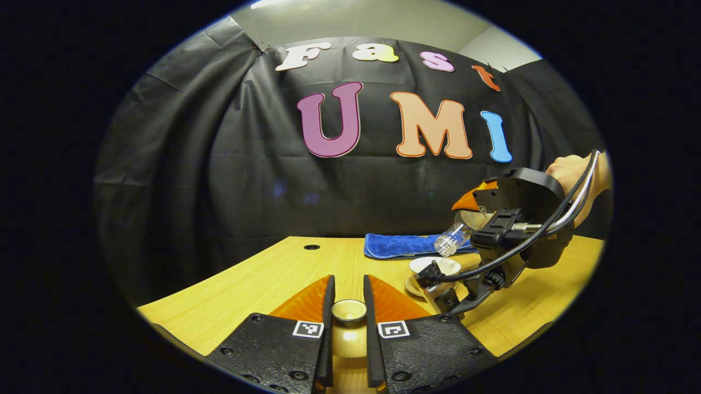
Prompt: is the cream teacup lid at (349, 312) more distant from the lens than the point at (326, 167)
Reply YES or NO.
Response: NO

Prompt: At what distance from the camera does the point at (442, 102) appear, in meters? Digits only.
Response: 0.541

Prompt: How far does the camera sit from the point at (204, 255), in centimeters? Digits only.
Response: 46.4

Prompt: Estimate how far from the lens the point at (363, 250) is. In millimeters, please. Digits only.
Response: 515

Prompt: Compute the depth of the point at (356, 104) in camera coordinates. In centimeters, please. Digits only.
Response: 47.3

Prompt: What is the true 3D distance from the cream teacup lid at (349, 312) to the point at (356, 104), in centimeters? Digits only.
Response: 57.5

